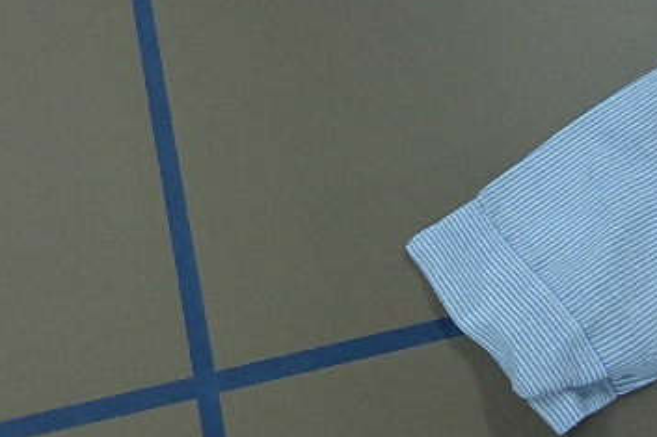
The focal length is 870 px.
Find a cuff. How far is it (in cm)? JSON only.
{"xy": [488, 289], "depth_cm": 41.0}
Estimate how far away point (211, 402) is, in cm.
39.5
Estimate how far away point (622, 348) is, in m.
0.39
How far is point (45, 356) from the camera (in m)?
0.40
